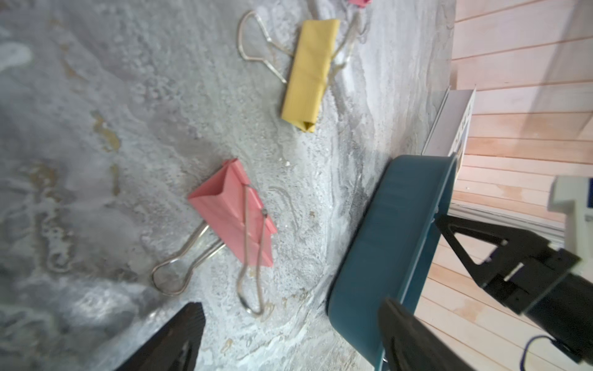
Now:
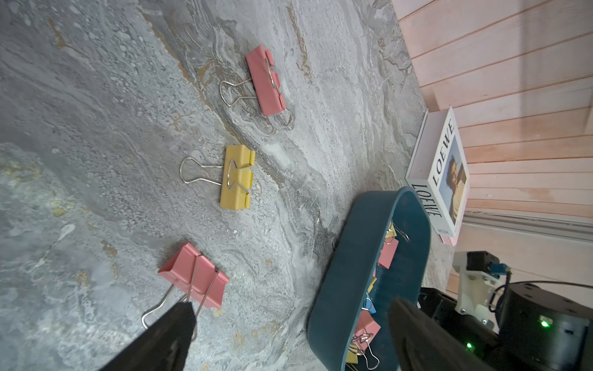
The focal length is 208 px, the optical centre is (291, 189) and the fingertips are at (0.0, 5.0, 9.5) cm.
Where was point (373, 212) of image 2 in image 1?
[420, 178]
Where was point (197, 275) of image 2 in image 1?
[249, 213]
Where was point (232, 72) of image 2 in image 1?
out of view
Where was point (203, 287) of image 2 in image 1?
[255, 234]
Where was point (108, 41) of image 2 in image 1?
out of view
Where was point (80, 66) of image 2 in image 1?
out of view
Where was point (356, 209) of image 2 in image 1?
[394, 172]
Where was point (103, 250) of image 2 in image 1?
[95, 131]
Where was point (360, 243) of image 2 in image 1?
[405, 210]
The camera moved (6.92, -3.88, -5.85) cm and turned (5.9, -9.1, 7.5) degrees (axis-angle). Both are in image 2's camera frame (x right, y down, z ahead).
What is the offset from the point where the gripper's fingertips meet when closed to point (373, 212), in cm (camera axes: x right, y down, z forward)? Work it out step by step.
Match in image 1: (420, 178)
Lens distortion: small
Corrected for the turn = (420, 178) rotated by (-5.9, 9.1, -7.5) degrees = (469, 178)
Parallax in x = 469 − 373 = 96 px
Pixels from centre = 469 − 291 = 178 px
Depth = (focal length × move right − pixels from centre × move ahead) ÷ parallax = (208 × 6.92 − 178 × (-5.85)) ÷ 96 = (1439.36 − (-1041.3)) ÷ 96 = 2480.66 ÷ 96 = 25.8 cm
Right of the camera ≈ 10.2 cm
Down from the camera ≈ 2.7 cm
Offset = (right, down, depth) − fingertips = (10.2, 2.7, 25.8) − (0.0, 5.0, 9.5) = (10.2, -2.3, 16.3) cm
Would the fingertips close on that exact spot? no
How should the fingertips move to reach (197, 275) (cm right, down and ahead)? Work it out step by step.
Match in image 1: (249, 213)
Lens distortion: small
Corrected for the turn = (249, 213) rotated by (-5.9, 9.1, -7.5) degrees = (287, 238)
Parallax in x = 287 − 197 = 90 px
Pixels from centre = 287 − 291 = -4 px
Depth = (focal length × move right − pixels from centre × move ahead) ÷ parallax = (208 × 6.92 − (-4) × (-5.85)) ÷ 90 = (1439.36 − 23.4) ÷ 90 = 1415.96 ÷ 90 = 15.7 cm
Right of the camera ≈ -7.1 cm
Down from the camera ≈ 6.1 cm
Offset = (right, down, depth) − fingertips = (-7.1, 6.1, 15.7) − (0.0, 5.0, 9.5) = (-7.1, 1.1, 6.2) cm
Would the fingertips close on that exact spot? no
